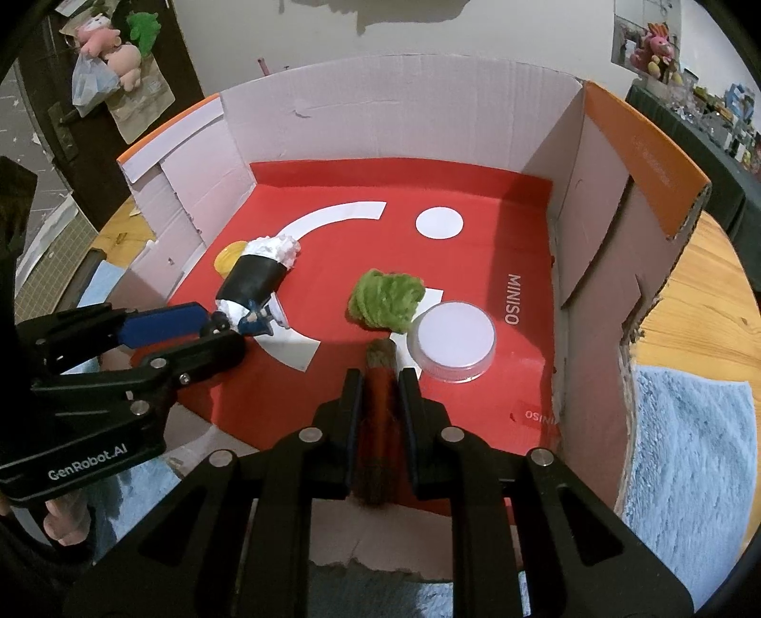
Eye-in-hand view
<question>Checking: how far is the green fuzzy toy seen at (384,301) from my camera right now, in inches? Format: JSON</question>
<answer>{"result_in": 5.4}</answer>
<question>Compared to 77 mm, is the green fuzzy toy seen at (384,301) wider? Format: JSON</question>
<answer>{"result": false}</answer>
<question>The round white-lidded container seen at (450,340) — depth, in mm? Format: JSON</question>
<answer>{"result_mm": 128}</answer>
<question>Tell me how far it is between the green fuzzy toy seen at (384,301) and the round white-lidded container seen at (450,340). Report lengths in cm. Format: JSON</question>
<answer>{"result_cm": 3.5}</answer>
